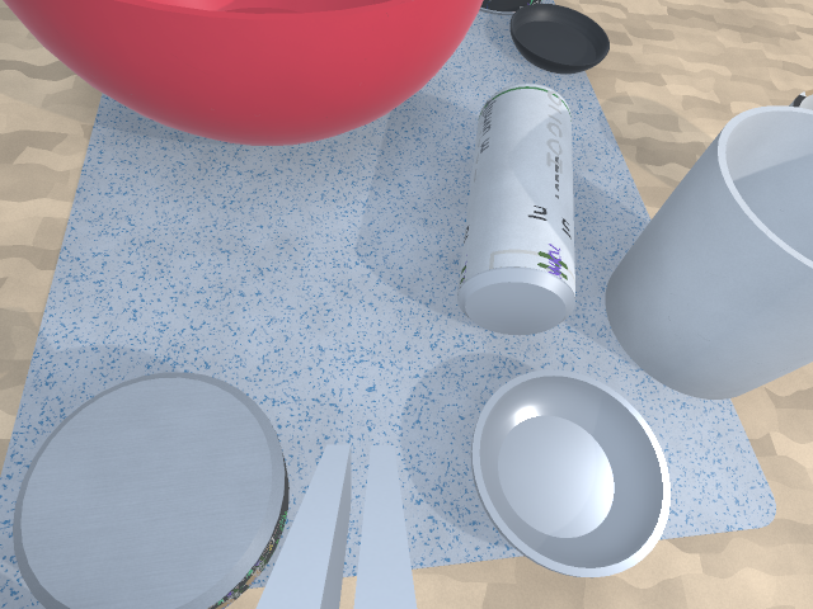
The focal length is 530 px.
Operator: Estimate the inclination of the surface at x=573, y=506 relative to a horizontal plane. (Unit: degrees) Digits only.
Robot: 0
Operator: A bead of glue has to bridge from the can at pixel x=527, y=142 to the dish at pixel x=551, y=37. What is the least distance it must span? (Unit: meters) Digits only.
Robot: 0.085
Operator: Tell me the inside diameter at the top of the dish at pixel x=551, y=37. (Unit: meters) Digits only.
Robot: 0.073
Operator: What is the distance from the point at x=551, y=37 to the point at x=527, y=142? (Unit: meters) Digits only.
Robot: 0.193
